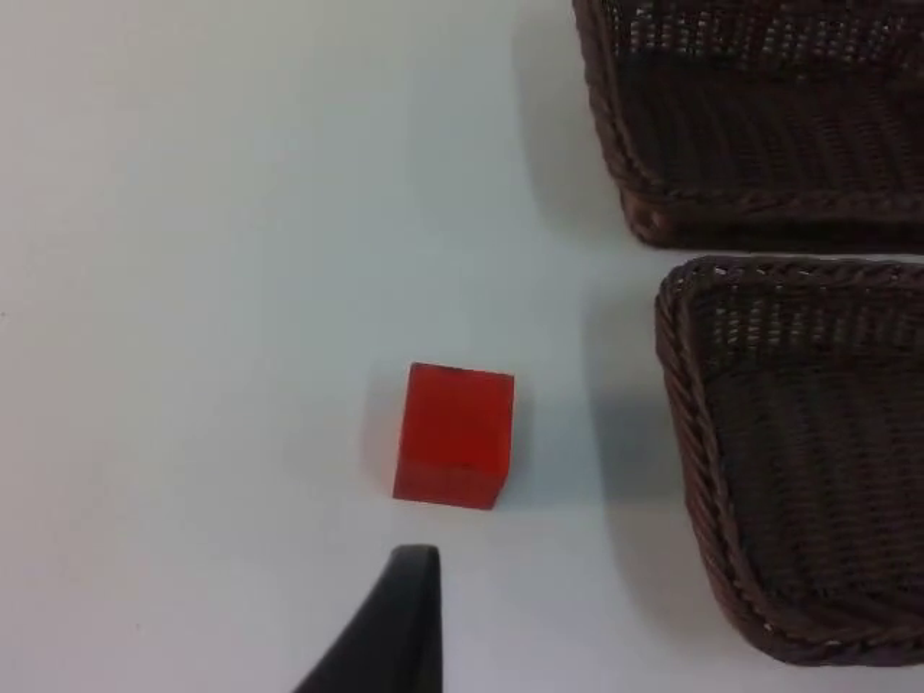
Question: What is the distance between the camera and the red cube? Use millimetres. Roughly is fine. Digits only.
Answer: 390

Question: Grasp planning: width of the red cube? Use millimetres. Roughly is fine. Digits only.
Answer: 49

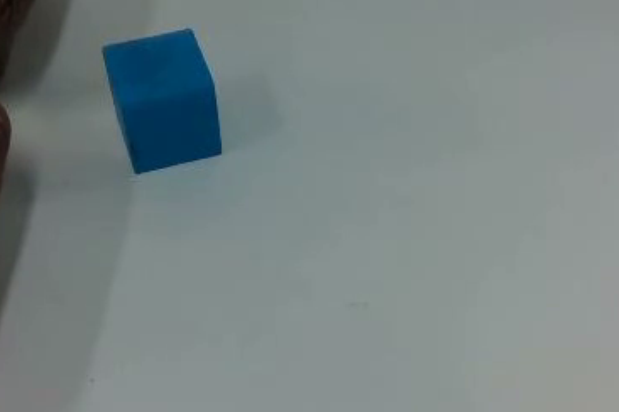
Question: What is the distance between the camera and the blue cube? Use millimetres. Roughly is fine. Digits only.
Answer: 514

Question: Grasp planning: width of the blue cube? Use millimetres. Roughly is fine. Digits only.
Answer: 50

